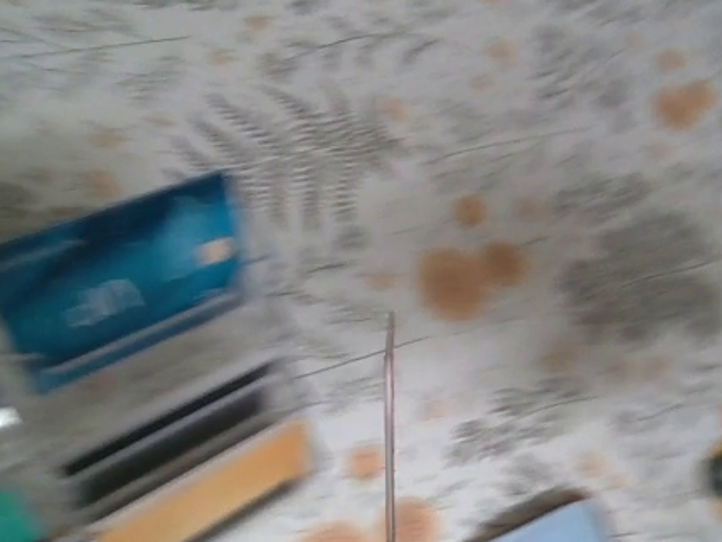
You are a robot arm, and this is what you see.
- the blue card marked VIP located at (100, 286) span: 0.083 m
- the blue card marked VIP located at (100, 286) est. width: 0.051 m
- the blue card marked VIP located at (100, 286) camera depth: 0.216 m
